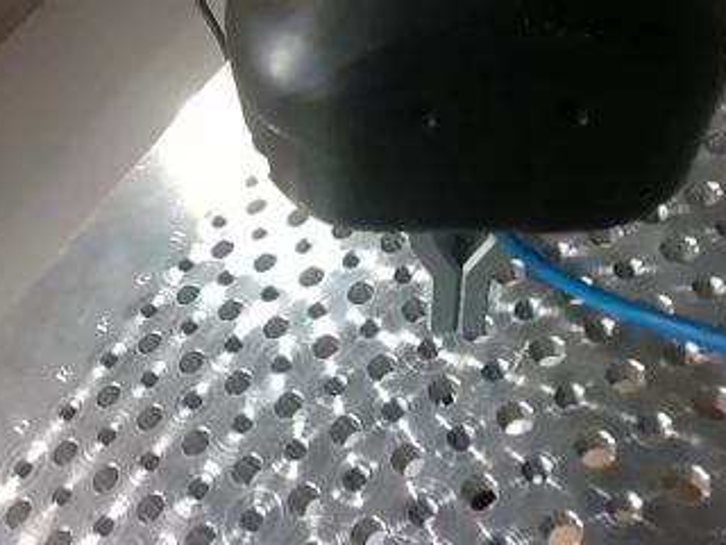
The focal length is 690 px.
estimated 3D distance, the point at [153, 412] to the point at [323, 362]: 5 centimeters
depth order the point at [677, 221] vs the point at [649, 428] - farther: the point at [677, 221]
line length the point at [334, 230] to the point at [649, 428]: 12 centimeters
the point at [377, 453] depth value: 17 centimeters
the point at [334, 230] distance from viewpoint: 23 centimeters
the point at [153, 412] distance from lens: 21 centimeters
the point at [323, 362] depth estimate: 20 centimeters
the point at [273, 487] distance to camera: 18 centimeters
